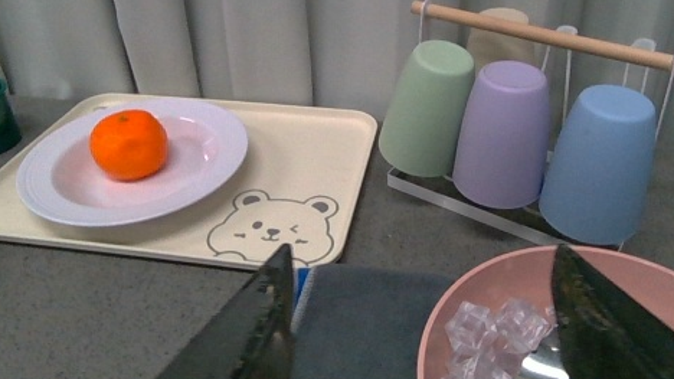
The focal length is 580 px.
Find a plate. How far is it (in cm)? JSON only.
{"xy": [198, 156], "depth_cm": 64.2}
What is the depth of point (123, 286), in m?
0.482
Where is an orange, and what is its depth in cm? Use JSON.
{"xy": [128, 141], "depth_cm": 57.3}
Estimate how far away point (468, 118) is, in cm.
47.0
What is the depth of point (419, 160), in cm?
51.3
